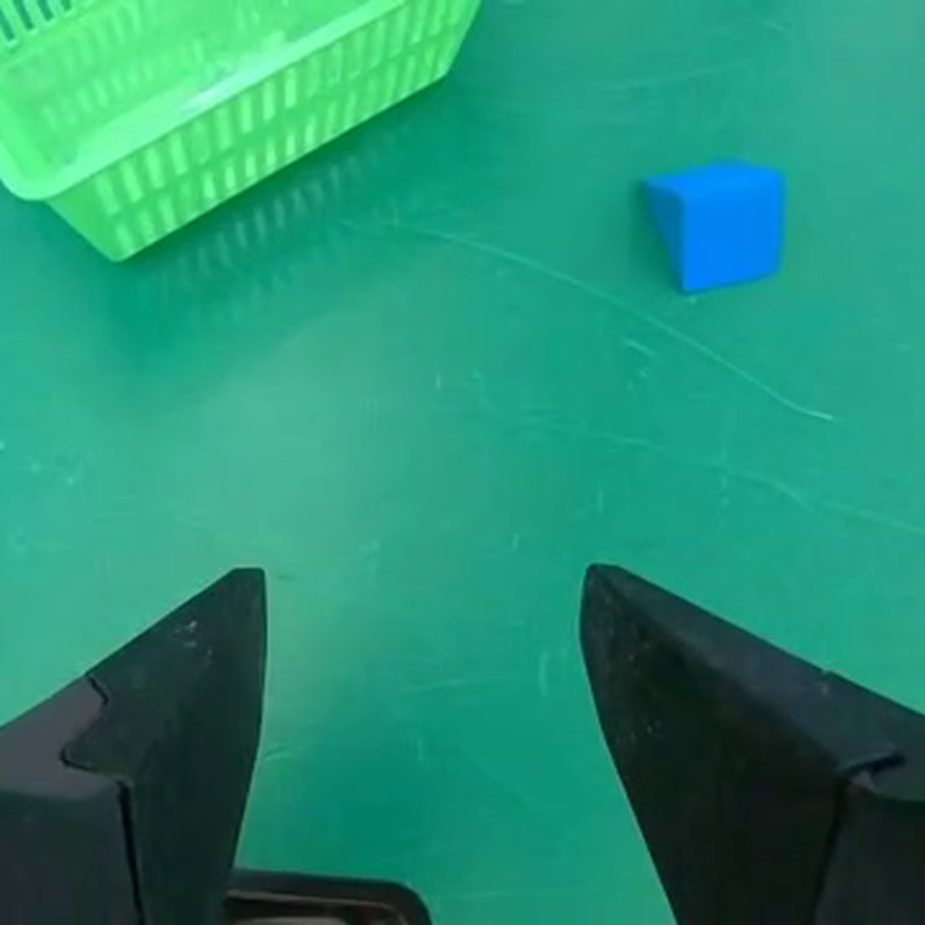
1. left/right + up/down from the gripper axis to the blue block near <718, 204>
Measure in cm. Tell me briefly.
Move 9.2 cm to the right and 4.7 cm up.
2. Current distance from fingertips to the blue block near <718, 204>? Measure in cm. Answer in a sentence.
The distance from the fingertips to the blue block near <718, 204> is 17.7 cm.
